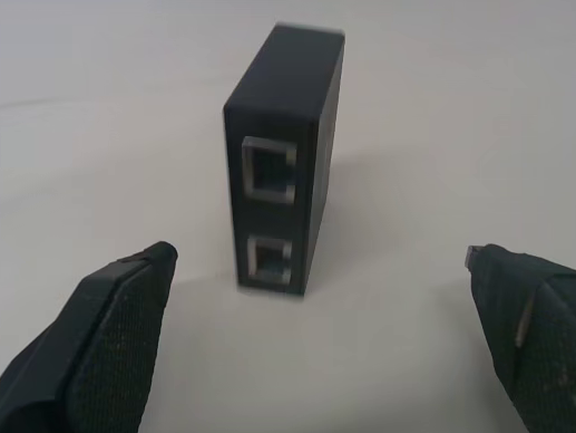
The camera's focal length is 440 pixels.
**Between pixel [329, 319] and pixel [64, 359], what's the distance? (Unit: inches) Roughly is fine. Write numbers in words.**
three inches

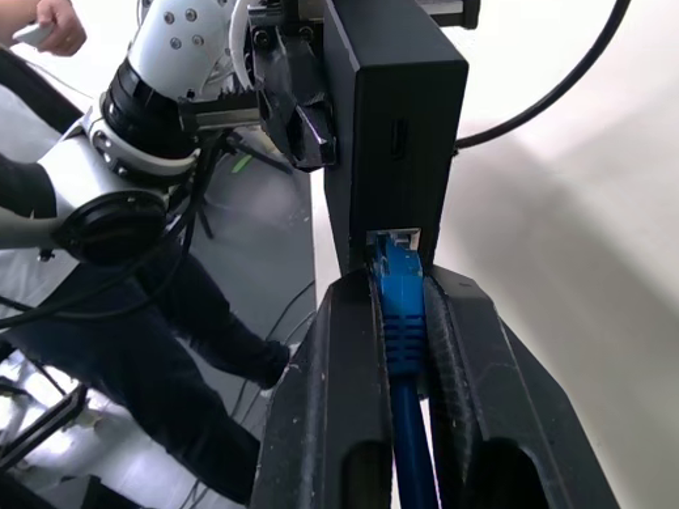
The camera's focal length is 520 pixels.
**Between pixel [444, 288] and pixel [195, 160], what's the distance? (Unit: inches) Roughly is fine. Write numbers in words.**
ten inches

